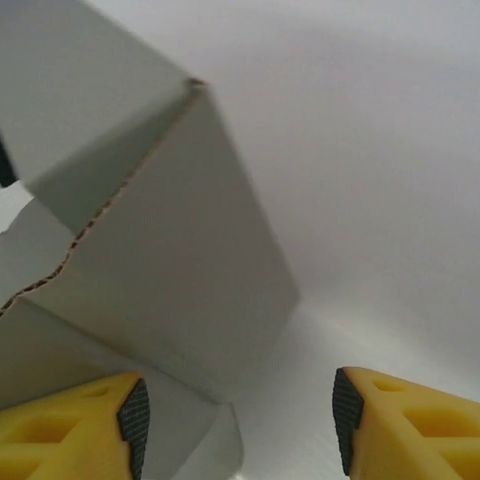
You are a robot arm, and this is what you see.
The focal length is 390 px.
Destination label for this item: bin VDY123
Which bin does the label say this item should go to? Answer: Bin VDY123
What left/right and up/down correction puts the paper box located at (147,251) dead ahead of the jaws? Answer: 2.1 cm to the left and 3.3 cm up, roughly.
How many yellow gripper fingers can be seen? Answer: There are two yellow gripper fingers.
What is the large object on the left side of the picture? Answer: An open cardboard box
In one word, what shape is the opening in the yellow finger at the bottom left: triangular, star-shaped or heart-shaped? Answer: Triangular
